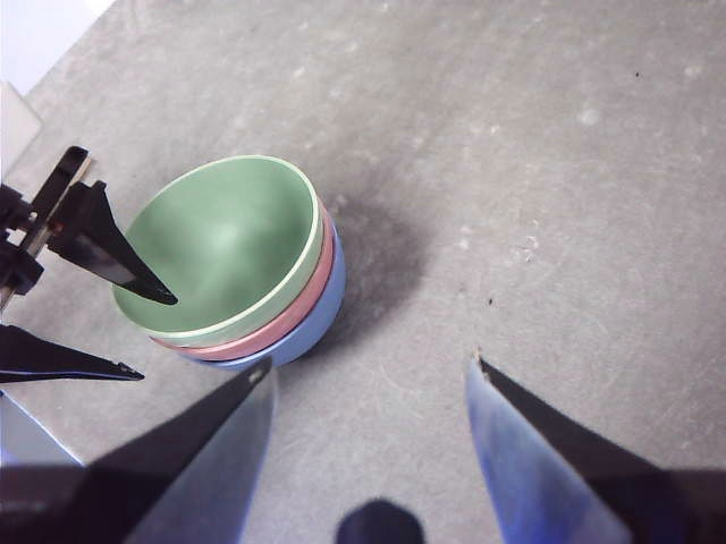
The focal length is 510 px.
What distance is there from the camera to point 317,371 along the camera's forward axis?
15.37 inches

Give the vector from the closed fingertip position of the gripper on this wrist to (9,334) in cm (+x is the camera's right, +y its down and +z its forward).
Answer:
(-18.8, 0.8, 13.2)

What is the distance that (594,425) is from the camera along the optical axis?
315mm

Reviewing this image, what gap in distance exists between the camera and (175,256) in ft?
1.283

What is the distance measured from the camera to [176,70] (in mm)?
656

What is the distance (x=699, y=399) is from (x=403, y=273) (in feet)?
0.694

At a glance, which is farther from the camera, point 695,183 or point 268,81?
point 268,81

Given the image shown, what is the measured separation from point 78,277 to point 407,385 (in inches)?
14.54

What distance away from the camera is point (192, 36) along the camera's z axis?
68.3 centimetres

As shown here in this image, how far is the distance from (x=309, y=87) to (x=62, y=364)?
1.267 feet

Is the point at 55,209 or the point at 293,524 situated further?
the point at 293,524

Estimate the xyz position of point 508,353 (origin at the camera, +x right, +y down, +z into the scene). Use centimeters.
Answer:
(9.4, 5.7, 35.2)

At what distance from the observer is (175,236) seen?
0.390 metres

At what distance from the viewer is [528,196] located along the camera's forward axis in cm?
40.7

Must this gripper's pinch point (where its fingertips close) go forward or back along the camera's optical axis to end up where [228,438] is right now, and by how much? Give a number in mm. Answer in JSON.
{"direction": "back", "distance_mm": 39}

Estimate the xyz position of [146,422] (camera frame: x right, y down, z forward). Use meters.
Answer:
(-0.182, 0.123, 0.415)

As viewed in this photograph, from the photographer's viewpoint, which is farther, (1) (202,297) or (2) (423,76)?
(2) (423,76)

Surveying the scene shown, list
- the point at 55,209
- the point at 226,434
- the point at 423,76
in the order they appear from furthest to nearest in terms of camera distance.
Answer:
the point at 423,76 > the point at 55,209 > the point at 226,434

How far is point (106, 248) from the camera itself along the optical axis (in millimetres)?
301

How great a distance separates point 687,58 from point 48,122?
2.459 ft

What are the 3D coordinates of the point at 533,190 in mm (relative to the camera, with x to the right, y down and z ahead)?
(129, -63, 408)

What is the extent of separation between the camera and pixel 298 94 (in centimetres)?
55.7

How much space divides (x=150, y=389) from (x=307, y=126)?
293 millimetres

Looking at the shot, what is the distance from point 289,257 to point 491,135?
0.206 m

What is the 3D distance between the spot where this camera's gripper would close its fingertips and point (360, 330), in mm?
263

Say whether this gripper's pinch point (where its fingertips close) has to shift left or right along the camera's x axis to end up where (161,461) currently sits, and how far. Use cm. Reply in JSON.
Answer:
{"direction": "left", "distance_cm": 3.2}

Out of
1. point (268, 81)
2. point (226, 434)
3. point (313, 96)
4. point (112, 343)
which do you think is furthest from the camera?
point (268, 81)
